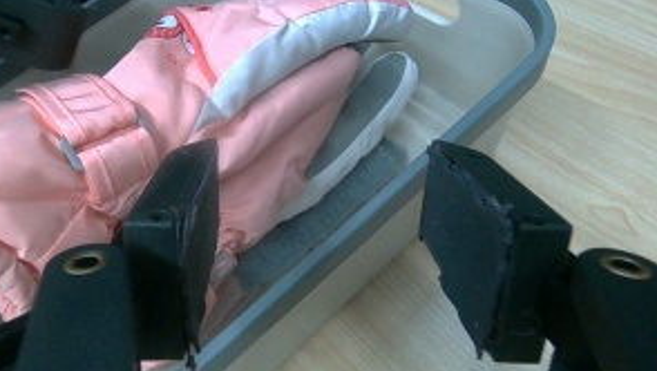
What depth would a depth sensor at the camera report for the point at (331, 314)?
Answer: 225 mm.
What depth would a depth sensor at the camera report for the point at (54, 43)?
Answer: 148 mm.
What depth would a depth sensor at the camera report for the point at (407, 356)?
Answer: 220 mm.
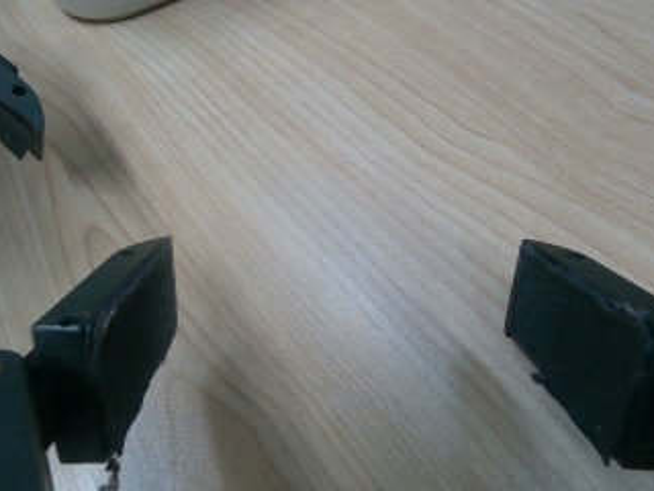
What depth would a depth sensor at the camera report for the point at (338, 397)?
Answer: 108 mm.
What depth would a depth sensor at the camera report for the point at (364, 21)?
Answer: 204 mm.
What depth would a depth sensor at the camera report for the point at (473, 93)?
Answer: 175 mm.
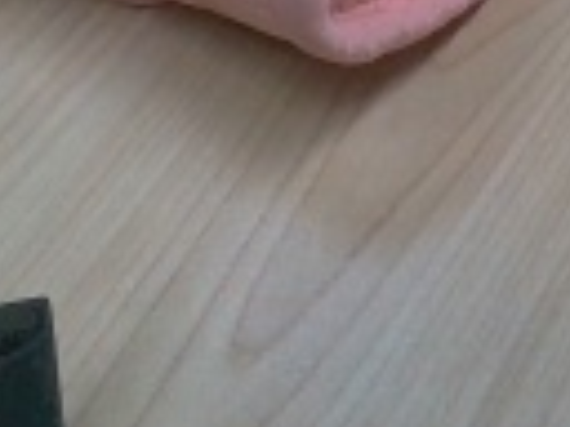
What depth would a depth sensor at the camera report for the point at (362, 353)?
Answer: 125 mm.
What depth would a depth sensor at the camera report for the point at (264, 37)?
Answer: 168 mm.
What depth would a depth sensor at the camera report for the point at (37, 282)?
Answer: 142 mm.
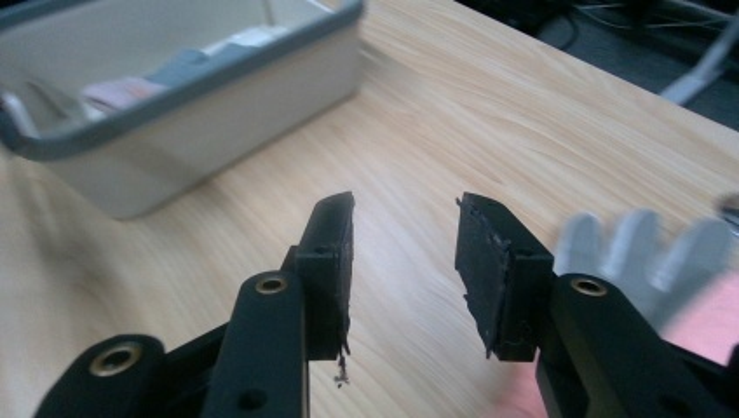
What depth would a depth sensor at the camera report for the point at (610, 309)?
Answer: 64 mm.
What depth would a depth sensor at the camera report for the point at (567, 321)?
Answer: 63 mm.
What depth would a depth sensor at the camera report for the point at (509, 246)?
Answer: 77 mm.
